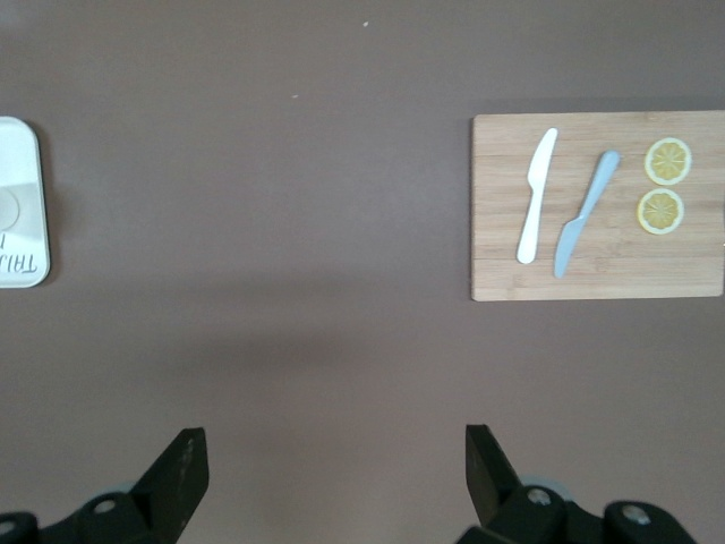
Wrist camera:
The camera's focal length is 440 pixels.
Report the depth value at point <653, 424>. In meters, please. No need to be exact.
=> Its depth is about 0.60 meters.
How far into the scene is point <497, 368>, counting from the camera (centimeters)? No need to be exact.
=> About 60 centimeters from the camera.
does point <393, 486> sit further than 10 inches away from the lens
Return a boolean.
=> True
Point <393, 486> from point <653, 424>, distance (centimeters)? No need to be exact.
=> I'd say 37 centimeters.
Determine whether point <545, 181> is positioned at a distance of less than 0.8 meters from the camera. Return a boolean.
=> True
